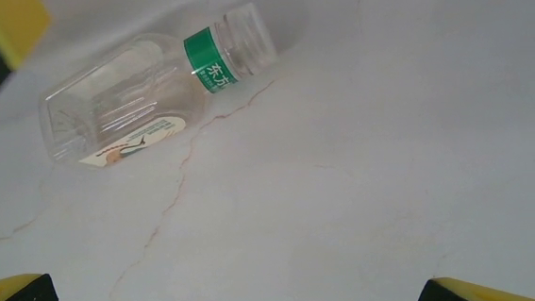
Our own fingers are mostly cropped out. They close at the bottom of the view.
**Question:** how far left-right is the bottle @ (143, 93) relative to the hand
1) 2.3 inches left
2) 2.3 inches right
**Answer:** 1

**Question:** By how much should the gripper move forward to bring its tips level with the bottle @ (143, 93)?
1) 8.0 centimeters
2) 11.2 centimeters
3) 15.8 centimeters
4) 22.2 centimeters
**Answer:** 3

